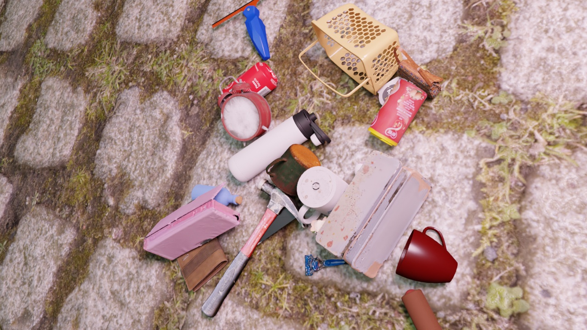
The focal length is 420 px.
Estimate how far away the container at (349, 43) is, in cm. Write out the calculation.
Opposite edges: (311, 21), (397, 70)
Real size across the line of sight ≈ 21.2 cm
Size in pixels = sqrt((397 - 311)^2 + (70 - 21)^2) = 99 px
Distance = focal length * real size / size in pixels = 420 * 21.2 / 99 = 89.9 cm
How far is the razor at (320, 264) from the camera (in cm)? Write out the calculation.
Opposite edges: (305, 264), (348, 263)
Real size across the line of sight ≈ 8.6 cm
Size in pixels = sqrt((348 - 305)^2 + (264 - 263)^2) = 43 px
Distance = focal length * real size / size in pixels = 420 * 8.6 / 43 = 84.0 cm
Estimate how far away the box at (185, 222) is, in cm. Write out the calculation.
Opposite edges: (145, 250), (227, 206)
Real size across the line of sight ≈ 21.6 cm
Size in pixels = sqrt((227 - 145)^2 + (250 - 206)^2) = 93 px
Distance = focal length * real size / size in pixels = 420 * 21.6 / 93 = 97.5 cm
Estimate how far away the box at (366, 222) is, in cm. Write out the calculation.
Opposite edges: (400, 161), (337, 256)
Real size across the line of sight ≈ 21.8 cm
Size in pixels = sqrt((400 - 337)^2 + (256 - 161)^2) = 114 px
Distance = focal length * real size / size in pixels = 420 * 21.8 / 114 = 80.3 cm
